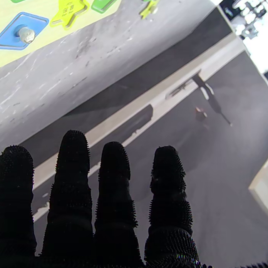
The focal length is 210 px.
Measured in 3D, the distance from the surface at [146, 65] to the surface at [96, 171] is 0.426 m.
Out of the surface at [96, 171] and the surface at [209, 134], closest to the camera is the surface at [96, 171].
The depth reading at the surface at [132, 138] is 0.661 m.
